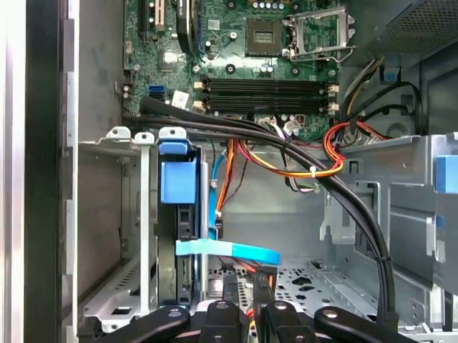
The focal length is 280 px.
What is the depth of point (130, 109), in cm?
31.8
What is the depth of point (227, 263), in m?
0.33
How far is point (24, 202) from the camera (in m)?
0.16
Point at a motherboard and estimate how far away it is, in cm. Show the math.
Pixel: (212, 57)
Opposite edges: (124, 68), (338, 70)
Apparent size = sqrt((338 - 124)**2 + (70 - 68)**2) = 214 px
Physical size ~ 24.5 cm
Depth = focal length * physical size / apparent size = 280 * 24.5 / 214 = 32.1 cm
